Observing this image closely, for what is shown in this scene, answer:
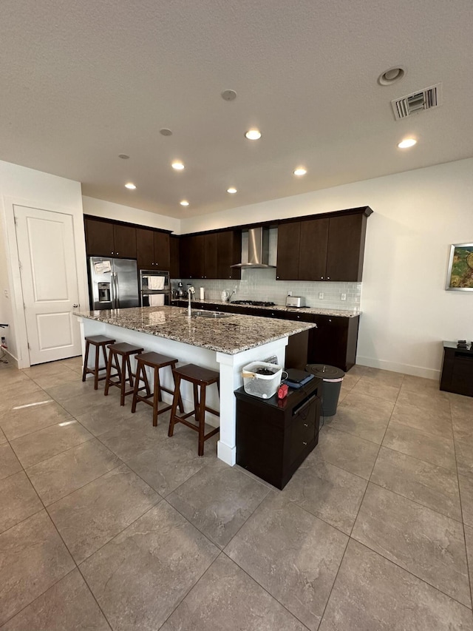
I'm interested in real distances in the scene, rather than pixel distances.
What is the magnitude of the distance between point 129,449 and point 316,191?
4584 mm

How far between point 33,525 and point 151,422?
1.08 metres

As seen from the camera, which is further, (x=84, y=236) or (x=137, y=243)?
(x=137, y=243)

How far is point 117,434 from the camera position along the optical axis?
2.22m

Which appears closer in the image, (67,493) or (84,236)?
(67,493)

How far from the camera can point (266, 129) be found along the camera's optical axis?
2523 mm

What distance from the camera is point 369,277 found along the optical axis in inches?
157

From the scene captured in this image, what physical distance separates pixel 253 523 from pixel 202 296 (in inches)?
198

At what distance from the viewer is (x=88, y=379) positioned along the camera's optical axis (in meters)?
3.43

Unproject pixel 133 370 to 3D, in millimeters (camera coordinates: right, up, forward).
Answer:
(-1343, -722, 3275)

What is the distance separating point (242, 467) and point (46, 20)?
10.2ft

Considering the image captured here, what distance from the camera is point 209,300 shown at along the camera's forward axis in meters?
5.98

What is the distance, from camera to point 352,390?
319 centimetres

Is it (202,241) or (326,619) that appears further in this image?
(202,241)

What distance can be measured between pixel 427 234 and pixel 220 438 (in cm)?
379

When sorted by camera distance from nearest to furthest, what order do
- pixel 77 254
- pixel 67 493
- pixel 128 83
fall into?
pixel 67 493 < pixel 128 83 < pixel 77 254

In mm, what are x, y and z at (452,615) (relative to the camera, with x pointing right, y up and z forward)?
(897, -1245, 1043)

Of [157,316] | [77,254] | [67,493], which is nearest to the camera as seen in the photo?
[67,493]

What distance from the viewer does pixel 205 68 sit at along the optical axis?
1.80 meters

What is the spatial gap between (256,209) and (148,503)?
5.03 metres

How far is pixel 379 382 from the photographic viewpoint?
3459 millimetres

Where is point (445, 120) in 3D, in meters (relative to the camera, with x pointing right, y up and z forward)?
(1.96, 1.82, 2.36)

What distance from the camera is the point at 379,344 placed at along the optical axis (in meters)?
3.98
